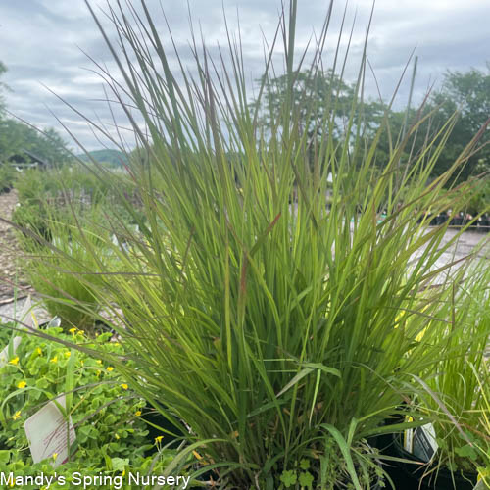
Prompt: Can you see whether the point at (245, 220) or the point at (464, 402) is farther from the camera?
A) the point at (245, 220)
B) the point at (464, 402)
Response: B) the point at (464, 402)

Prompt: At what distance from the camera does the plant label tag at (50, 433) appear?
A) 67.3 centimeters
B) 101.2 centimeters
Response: B) 101.2 centimeters

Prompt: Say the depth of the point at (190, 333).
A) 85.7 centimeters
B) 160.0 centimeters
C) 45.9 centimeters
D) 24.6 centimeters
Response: A) 85.7 centimeters

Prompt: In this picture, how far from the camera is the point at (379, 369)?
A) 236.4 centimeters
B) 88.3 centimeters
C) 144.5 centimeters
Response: B) 88.3 centimeters

